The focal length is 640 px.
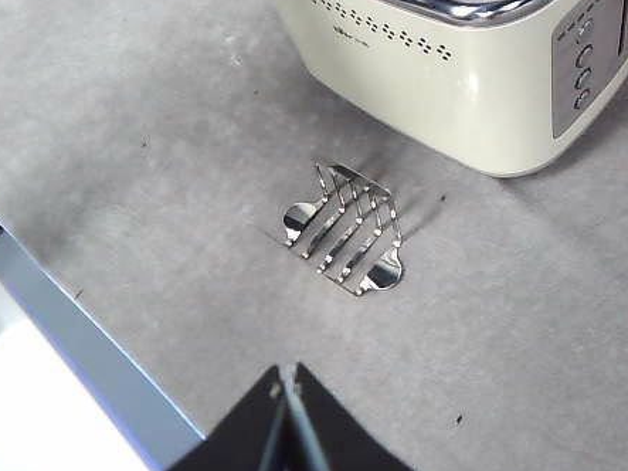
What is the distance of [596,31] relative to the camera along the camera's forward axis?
374mm

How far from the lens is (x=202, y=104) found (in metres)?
0.611

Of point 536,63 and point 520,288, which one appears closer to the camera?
point 536,63

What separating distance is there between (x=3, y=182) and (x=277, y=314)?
35.4 cm

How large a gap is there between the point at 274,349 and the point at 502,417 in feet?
0.552

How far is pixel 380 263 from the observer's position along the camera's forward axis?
1.579 ft

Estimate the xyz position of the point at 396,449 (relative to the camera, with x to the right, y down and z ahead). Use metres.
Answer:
(0.054, 0.142, 0.422)

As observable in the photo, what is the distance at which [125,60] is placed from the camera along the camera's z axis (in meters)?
0.672

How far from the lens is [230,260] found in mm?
527

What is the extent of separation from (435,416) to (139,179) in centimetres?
34.6

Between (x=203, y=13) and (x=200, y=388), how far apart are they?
390 mm

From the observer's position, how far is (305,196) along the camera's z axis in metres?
0.529

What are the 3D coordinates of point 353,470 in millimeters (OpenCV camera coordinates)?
(5, 32, 86)

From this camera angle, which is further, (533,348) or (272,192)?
(272,192)

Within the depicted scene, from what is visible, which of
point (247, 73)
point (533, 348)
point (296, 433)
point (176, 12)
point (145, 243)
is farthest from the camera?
point (176, 12)

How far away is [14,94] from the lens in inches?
27.89

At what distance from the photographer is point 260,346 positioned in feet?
1.590
